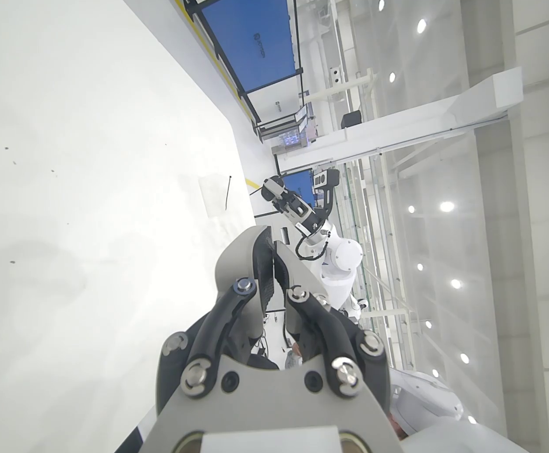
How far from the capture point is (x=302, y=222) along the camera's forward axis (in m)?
0.43

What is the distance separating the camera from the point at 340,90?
3808 mm

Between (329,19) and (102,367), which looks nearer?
(102,367)

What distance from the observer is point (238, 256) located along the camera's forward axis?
10.1 cm

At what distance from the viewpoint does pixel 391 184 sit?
415.1cm

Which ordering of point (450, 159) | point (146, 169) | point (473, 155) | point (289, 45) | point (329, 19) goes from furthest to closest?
point (329, 19) > point (450, 159) > point (473, 155) > point (289, 45) > point (146, 169)

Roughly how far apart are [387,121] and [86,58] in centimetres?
389.8

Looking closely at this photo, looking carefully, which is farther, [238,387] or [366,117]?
[366,117]

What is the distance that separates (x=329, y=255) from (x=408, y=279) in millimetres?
4643

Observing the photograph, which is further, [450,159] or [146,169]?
[450,159]

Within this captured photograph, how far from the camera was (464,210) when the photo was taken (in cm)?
286.8

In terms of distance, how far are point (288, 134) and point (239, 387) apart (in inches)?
164.24

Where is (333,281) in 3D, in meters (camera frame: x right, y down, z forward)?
(0.135, 0.129, 0.444)

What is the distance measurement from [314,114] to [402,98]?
149.5 cm

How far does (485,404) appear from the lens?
8.688 feet

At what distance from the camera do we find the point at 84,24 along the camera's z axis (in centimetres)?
25.0

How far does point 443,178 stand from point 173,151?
3984mm

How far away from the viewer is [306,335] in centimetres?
8.1

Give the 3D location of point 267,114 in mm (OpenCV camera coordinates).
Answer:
(-122, -1916, 3536)

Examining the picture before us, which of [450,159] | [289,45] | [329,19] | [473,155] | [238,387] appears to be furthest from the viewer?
[329,19]

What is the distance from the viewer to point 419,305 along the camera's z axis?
388.1 cm

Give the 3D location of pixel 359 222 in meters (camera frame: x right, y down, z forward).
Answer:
(1.998, -0.084, 4.681)

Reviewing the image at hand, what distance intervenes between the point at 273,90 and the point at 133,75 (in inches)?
129.67
